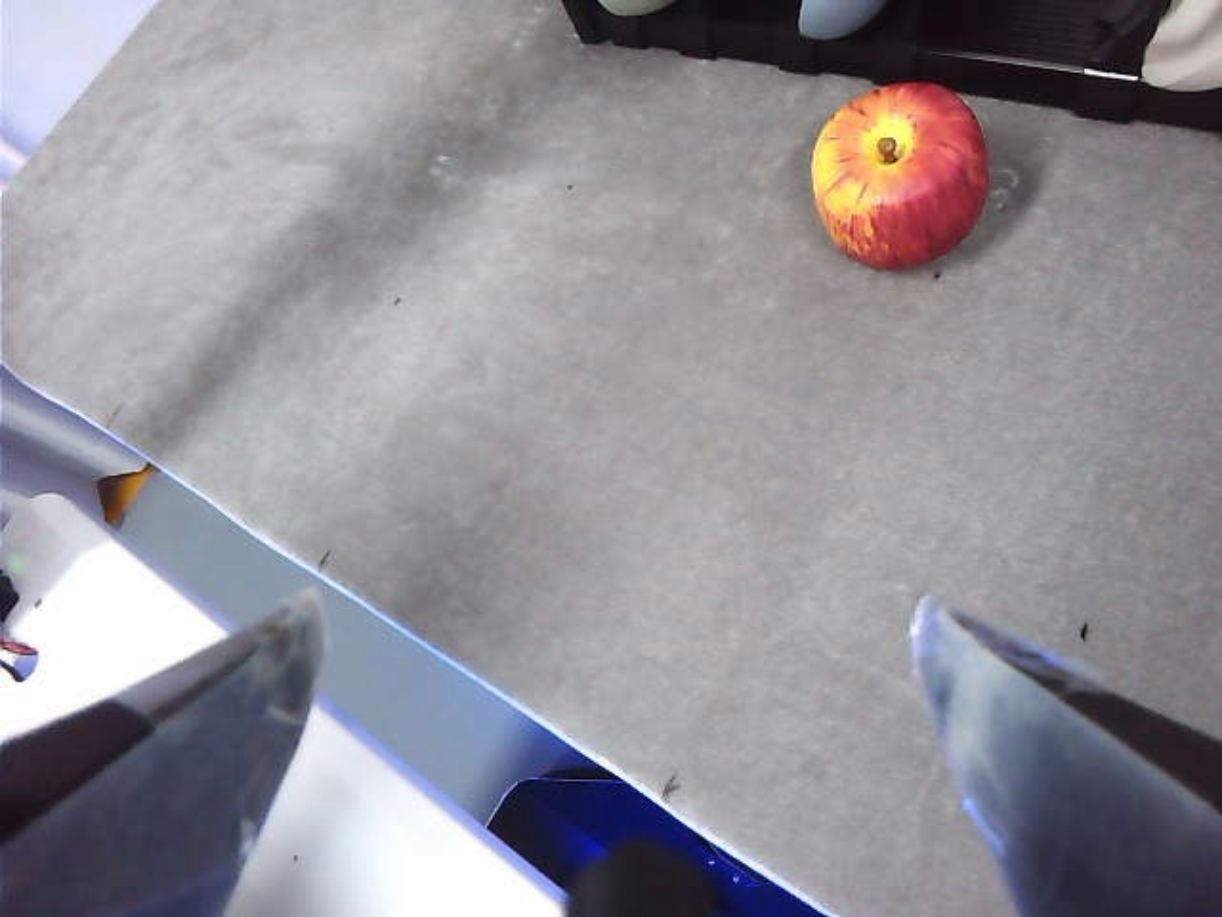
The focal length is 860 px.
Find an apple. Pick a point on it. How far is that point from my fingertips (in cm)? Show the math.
Where the fingertips would meet: at (625, 622), depth ≈ 13.4 cm
Apple: at (902, 153), depth ≈ 34.5 cm
Ahead = object depth − fingertip depth = 34.5 − 13.4 = 21.1 cm
Right of the fingertips ≈ 11.0 cm
Down from the fingertips ≈ -14.7 cm
Straight-line distance = √(ahead² + right² + down²) = √(21.1² + 11.0² + (-14.7)²) = 28.0 cm
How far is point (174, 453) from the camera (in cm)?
52.3
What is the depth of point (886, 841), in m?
0.302
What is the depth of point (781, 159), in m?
0.445
